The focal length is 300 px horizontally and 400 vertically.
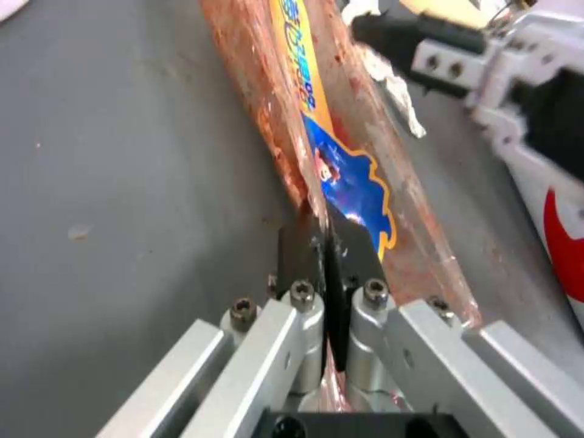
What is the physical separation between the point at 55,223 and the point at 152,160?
0.039 metres

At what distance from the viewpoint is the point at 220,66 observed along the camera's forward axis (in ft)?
0.546

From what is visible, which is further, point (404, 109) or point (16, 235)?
point (404, 109)

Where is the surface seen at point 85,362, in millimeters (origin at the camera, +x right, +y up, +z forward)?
(-64, -33, 90)

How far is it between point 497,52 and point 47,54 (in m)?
0.181

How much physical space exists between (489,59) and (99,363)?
165mm

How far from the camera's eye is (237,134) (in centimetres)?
15.4

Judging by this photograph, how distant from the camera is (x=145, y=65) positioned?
142 millimetres

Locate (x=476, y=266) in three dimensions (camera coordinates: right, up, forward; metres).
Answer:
(0.141, -0.028, 0.224)

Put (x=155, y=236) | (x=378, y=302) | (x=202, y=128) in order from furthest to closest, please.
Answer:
(x=202, y=128) → (x=155, y=236) → (x=378, y=302)

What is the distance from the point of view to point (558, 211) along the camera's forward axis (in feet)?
0.934

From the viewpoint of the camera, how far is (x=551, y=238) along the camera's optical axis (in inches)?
11.58

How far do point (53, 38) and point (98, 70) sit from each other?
1.8 cm

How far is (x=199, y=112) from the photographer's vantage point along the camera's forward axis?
0.484 feet

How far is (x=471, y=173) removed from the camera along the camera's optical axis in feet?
0.933

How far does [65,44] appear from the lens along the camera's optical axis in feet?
0.411

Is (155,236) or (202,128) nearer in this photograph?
(155,236)

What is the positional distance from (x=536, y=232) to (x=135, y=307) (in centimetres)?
38.2

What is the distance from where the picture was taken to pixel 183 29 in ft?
0.534

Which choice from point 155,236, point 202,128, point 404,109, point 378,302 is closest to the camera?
point 378,302

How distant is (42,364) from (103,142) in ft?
0.211

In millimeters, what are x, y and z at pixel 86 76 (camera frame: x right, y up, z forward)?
(-87, 45, 125)

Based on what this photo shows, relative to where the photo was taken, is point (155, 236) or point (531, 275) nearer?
point (155, 236)
